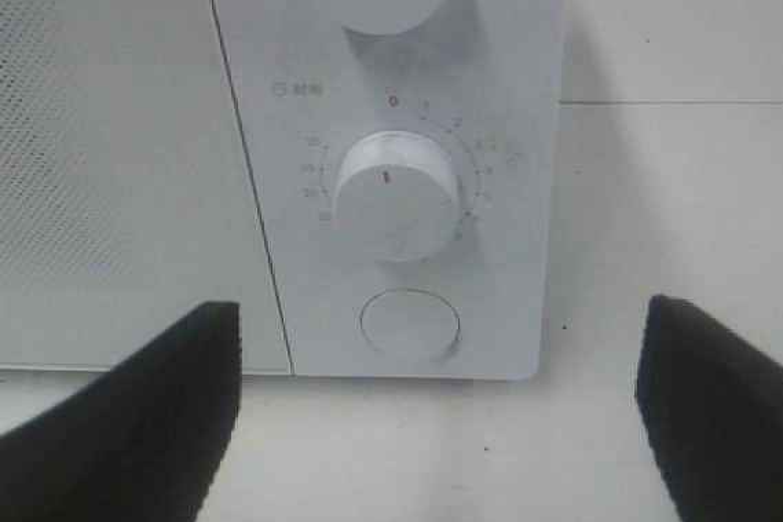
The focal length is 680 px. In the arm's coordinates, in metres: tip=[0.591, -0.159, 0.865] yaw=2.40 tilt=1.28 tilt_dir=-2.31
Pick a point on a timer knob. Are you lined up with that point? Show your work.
Timer knob: pixel (401, 199)
Spot straight below the gripper: below the picture
Gap right in the picture ≈ -0.009 m
Gap up in the picture ≈ 0.074 m
Picture right, in the arm's axes = (cos(yaw), sin(yaw)) = (cos(2.40), sin(2.40)) = (-0.737, 0.675)
Picture up, in the arm's axes = (-sin(yaw), cos(yaw)) = (-0.675, -0.737)
Move = gap right * picture right + gap up * picture up = -0.009 * (-0.737, 0.675) + 0.074 * (-0.675, -0.737) = (-0.043, -0.061) m
Target = tip + move = (0.591, -0.159) + (-0.043, -0.061) = (0.548, -0.220) m
Distance to move = sqrt((-0.043)^2 + (-0.061)^2) = 0.075 m
Lined up (within 0.02 m)? 0.075 >= 0.02, so no
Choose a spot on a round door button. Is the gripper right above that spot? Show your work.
Round door button: pixel (409, 325)
Spot straight below the gripper: below the picture
Gap right in the picture ≈ -0.008 m
Gap up in the picture ≈ 0.086 m
Picture right, in the arm's axes = (cos(yaw), sin(yaw)) = (cos(2.40), sin(2.40)) = (-0.737, 0.675)
Picture up, in the arm's axes = (-sin(yaw), cos(yaw)) = (-0.675, -0.737)
Move = gap right * picture right + gap up * picture up = -0.008 * (-0.737, 0.675) + 0.086 * (-0.675, -0.737) = (-0.052, -0.069) m
Target = tip + move = (0.591, -0.159) + (-0.052, -0.069) = (0.539, -0.228) m
Distance to move = sqrt((-0.052)^2 + (-0.069)^2) = 0.086 m
Lined up (within 0.02 m)? 0.086 >= 0.02, so no
